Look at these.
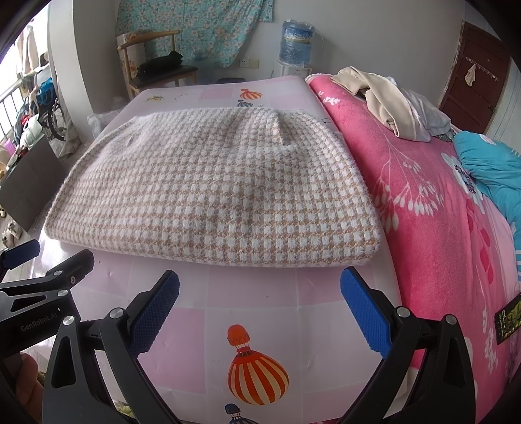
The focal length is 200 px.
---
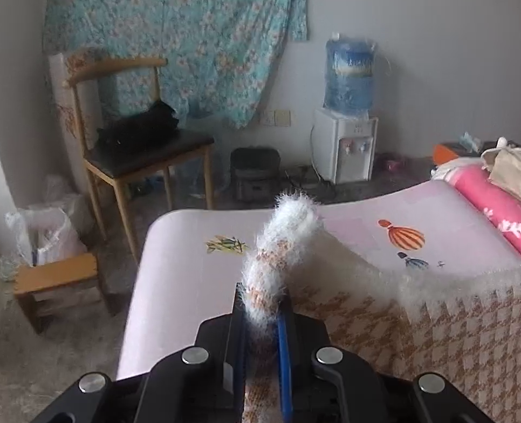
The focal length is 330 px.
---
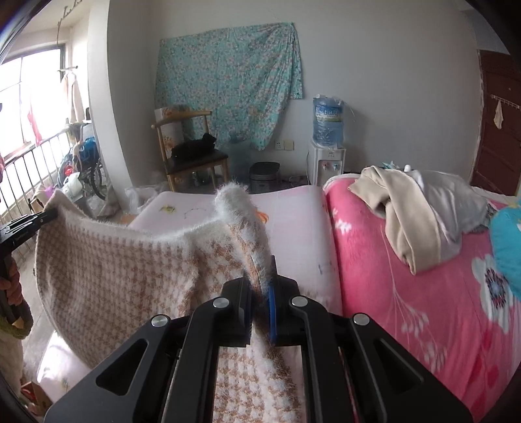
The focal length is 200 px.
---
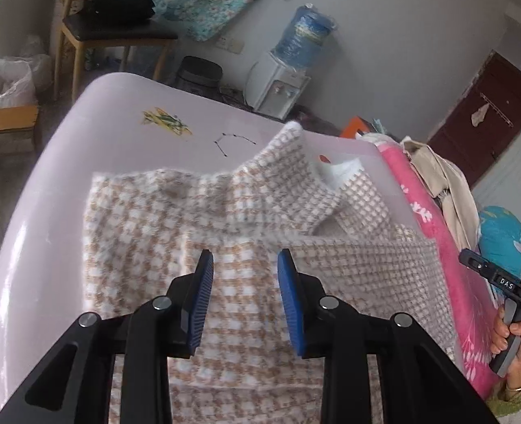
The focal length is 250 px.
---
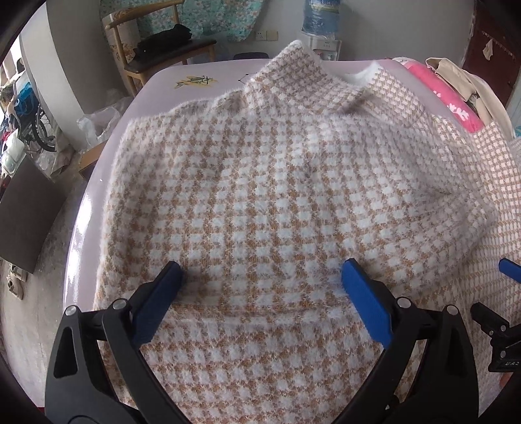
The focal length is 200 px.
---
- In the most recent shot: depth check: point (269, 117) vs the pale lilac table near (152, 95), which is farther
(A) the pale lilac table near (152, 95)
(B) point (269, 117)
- (A)
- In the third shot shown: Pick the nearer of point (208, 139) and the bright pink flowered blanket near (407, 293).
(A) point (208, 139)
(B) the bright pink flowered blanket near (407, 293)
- (B)
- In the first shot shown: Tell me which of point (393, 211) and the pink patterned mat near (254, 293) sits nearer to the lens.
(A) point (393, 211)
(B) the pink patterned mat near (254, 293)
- (B)
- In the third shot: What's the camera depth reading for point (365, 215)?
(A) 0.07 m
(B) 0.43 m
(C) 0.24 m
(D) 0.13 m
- (B)
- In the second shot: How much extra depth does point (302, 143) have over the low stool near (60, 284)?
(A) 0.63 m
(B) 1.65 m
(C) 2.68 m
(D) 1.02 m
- (D)
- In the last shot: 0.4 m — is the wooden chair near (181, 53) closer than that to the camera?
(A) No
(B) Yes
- (A)
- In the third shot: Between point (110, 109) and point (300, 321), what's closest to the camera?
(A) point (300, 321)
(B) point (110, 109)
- (A)
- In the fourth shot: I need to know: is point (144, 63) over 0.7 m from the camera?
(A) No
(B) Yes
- (B)
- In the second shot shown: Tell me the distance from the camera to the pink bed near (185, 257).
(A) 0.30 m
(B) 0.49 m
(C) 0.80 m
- (B)
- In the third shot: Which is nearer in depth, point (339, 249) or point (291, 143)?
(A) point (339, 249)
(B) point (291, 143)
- (A)
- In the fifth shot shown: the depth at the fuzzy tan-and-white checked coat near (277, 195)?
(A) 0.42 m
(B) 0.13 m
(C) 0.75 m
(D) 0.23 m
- (B)
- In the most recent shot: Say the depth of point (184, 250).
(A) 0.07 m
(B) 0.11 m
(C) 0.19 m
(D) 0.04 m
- (B)
